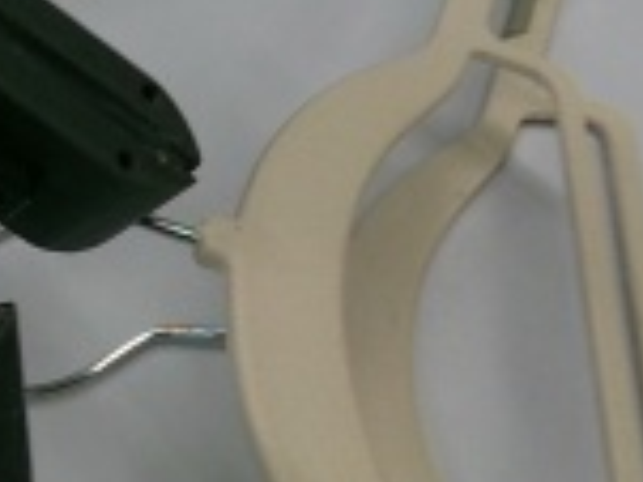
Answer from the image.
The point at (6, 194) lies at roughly 12.2 cm from the camera.
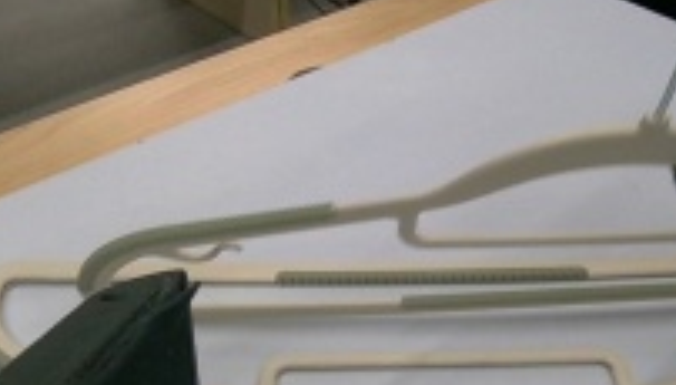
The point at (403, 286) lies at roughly 34.2 cm from the camera.
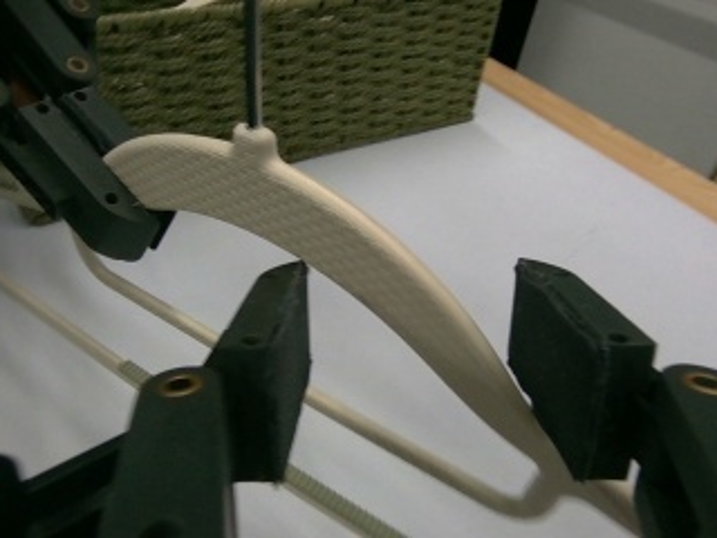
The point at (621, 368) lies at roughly 7.1 cm from the camera.
